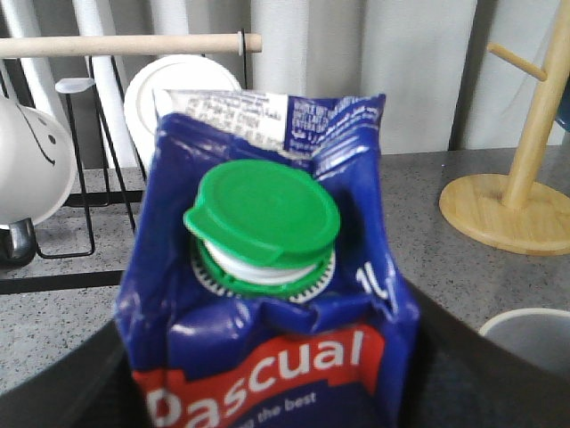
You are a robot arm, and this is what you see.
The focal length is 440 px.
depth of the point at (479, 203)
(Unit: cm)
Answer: 43.5 centimetres
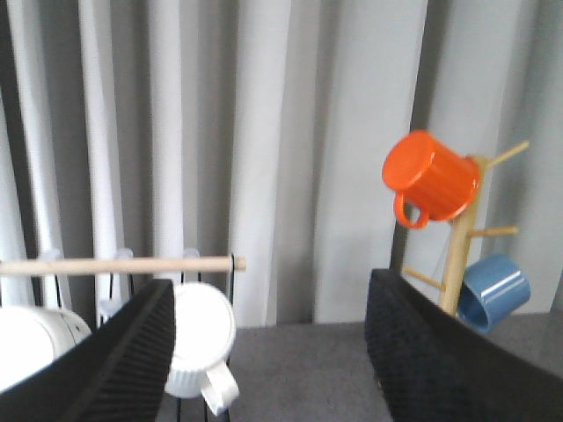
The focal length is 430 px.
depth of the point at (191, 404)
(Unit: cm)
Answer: 46.4 centimetres
